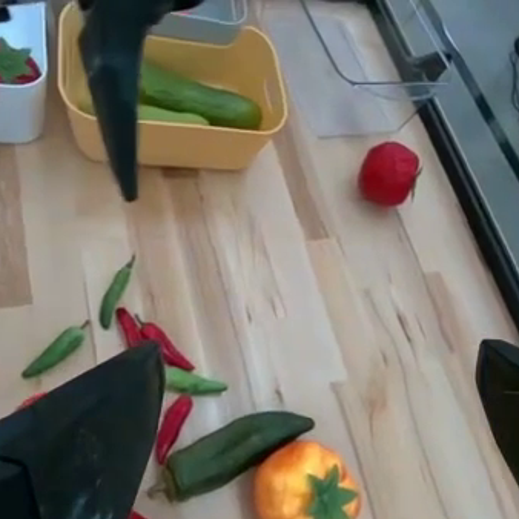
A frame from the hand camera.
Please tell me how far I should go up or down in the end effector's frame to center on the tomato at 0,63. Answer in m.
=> up: 0.080 meters
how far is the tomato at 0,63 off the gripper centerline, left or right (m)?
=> left: 0.247 meters
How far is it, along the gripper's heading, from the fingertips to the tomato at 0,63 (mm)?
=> ~359 millimeters
